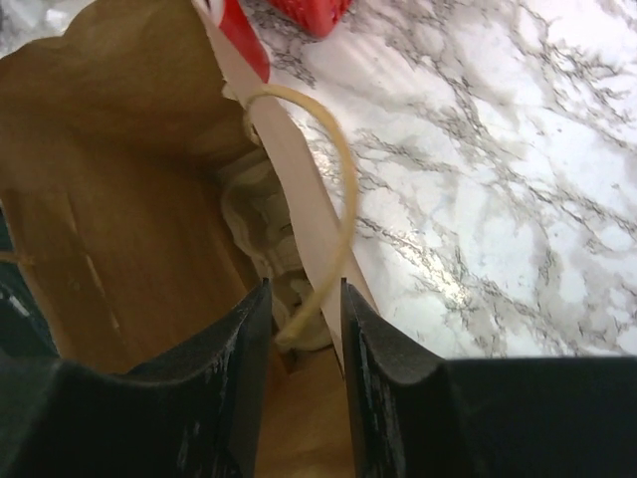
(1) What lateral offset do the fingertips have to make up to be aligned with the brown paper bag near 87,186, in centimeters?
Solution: 16.4 cm left
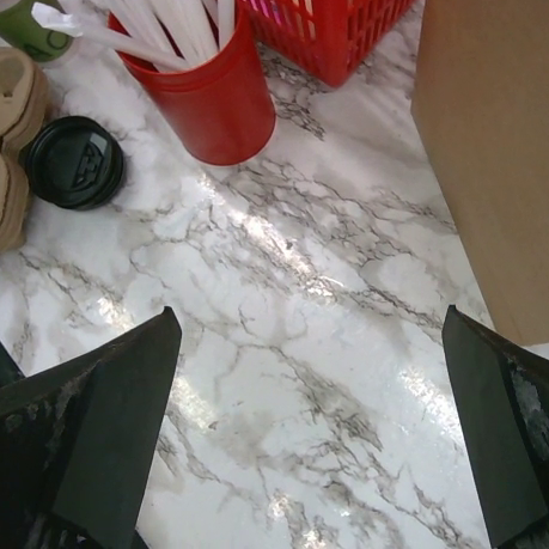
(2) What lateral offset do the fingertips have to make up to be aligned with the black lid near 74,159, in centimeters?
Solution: 24.9 cm left
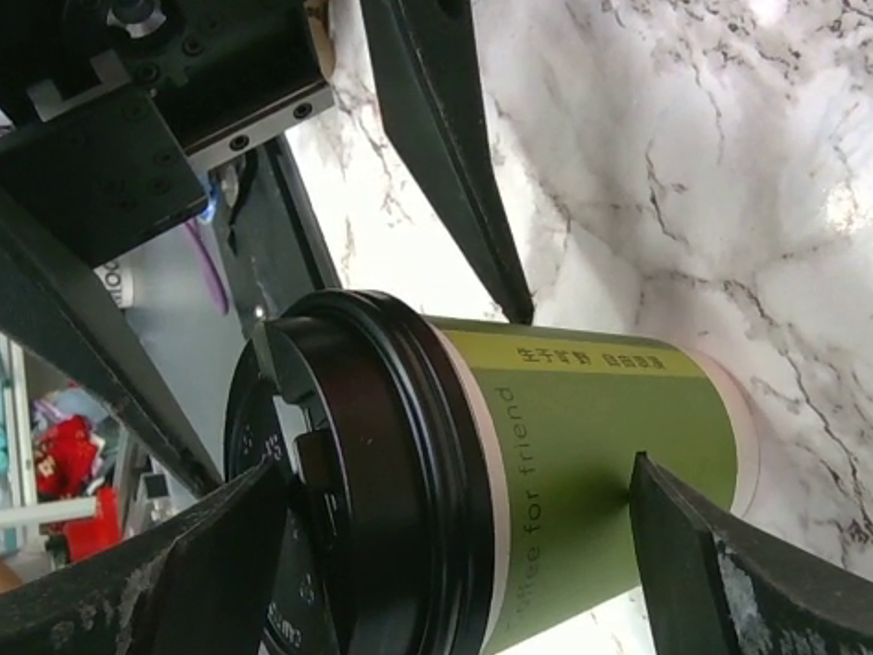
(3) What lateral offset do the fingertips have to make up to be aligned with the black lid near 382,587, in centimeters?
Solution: 1.1 cm left
